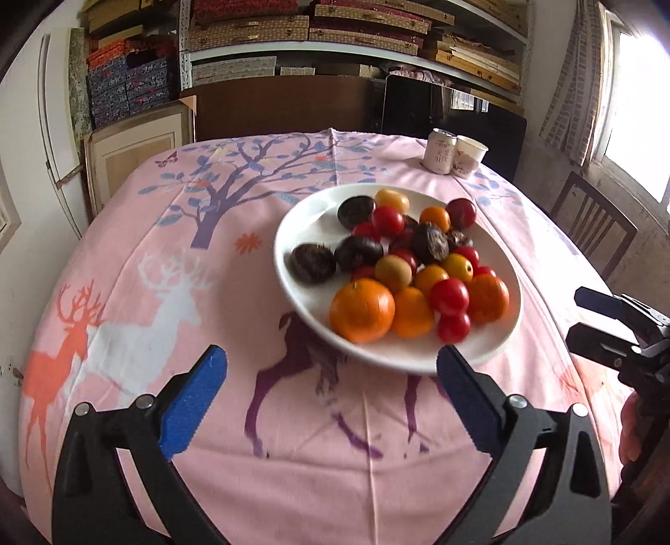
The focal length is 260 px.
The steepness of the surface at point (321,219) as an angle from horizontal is 35 degrees.
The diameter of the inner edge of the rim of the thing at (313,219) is 0.232 m.
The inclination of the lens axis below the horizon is 46 degrees.
